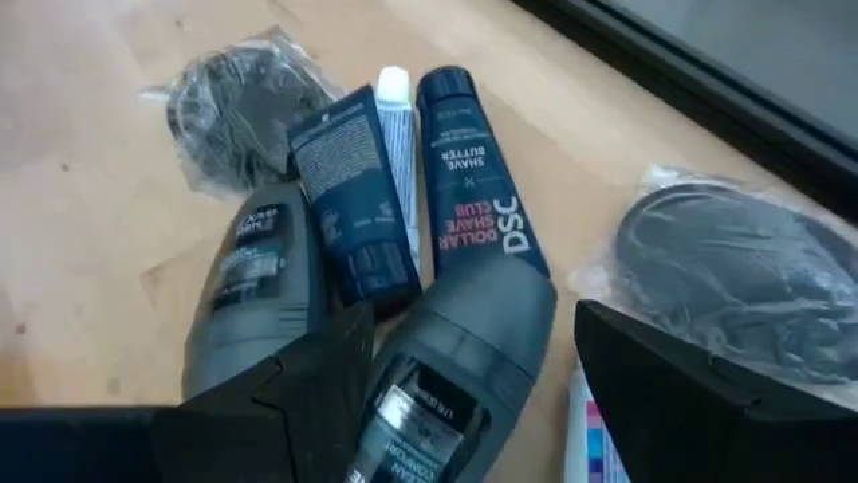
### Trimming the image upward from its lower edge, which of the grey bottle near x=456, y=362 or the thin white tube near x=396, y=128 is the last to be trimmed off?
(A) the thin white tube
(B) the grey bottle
A

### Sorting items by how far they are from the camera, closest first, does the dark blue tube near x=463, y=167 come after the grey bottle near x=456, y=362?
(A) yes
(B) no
A

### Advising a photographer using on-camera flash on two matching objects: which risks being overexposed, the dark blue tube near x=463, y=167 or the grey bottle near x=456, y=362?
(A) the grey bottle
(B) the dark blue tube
A

